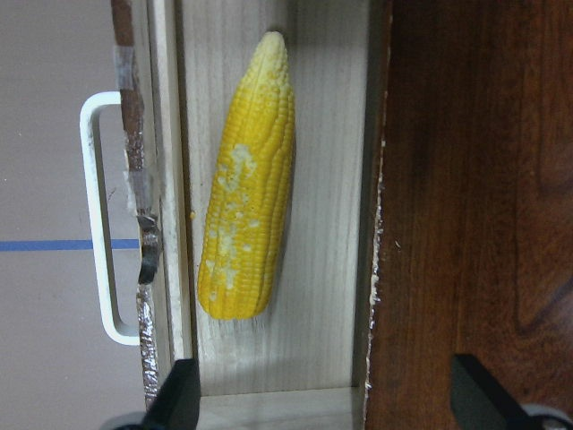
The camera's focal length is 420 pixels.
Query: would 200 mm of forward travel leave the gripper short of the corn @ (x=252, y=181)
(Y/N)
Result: N
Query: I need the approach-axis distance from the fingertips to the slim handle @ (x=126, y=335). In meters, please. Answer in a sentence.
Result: The approach-axis offset between the TCP and the slim handle @ (x=126, y=335) is 0.117 m.
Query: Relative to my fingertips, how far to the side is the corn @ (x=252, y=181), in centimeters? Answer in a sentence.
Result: The arm's lateral step to align the jaws with the corn @ (x=252, y=181) is 3.6 cm to the left.
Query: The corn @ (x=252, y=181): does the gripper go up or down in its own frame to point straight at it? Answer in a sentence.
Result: For pointing at the corn @ (x=252, y=181), the required vertical shift in the tool frame is up.
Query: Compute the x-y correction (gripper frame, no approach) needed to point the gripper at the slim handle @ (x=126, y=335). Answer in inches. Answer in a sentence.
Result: The in-plane displacement from the gripper axis to the slim handle @ (x=126, y=335) amounts to 4.9 in to the left and 1.4 in down.
